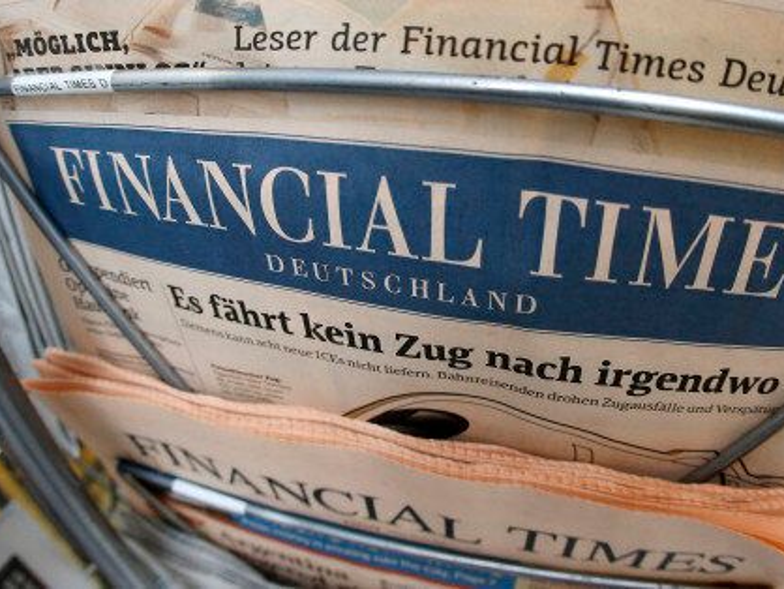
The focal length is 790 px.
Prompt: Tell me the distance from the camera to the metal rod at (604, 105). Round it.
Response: 25 centimetres

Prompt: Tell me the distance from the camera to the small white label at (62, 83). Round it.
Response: 30 centimetres

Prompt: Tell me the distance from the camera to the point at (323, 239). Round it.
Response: 31 centimetres

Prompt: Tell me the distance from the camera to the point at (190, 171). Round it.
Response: 30 centimetres

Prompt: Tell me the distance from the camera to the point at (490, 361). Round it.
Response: 33 centimetres

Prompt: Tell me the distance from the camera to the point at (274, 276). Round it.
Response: 32 centimetres

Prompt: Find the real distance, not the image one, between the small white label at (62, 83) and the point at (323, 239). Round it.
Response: 11 centimetres

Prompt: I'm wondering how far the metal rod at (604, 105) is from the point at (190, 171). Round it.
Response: 16 centimetres

